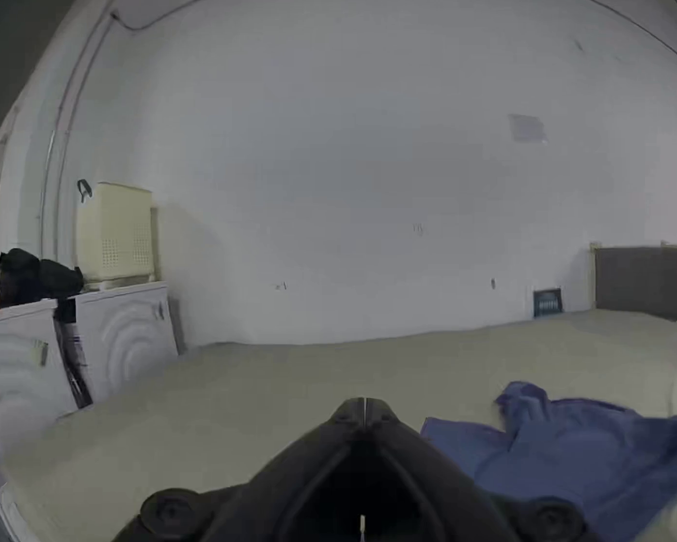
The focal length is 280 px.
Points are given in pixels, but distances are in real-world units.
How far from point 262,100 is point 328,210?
73.0 cm

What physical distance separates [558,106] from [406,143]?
0.982m

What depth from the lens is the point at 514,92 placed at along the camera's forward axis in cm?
107.6

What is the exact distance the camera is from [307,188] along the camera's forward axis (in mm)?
1232

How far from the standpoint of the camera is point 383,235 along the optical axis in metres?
1.193

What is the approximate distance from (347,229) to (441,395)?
832mm

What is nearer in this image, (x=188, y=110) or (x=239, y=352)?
(x=239, y=352)

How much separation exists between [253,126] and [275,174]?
0.312 metres

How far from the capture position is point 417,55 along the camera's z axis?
114.1 centimetres

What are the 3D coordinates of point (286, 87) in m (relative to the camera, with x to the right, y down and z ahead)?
(-0.294, -0.961, 1.233)

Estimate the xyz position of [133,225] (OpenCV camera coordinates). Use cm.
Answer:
(-104.6, -24.1, 115.0)

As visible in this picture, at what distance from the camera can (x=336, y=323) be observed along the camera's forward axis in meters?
1.227

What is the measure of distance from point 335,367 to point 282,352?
12.20 inches

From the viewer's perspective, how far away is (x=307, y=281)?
124.3 centimetres

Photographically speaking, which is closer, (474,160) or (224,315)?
(474,160)

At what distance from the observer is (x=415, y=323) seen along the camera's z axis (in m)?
1.180

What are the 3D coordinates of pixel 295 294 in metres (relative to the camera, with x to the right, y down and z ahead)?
(-0.196, 0.107, 1.252)

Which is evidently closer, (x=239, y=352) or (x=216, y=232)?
(x=239, y=352)

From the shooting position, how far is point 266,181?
1.258 m

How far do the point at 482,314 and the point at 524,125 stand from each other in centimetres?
101.7

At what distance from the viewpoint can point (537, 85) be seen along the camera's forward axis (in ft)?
3.445
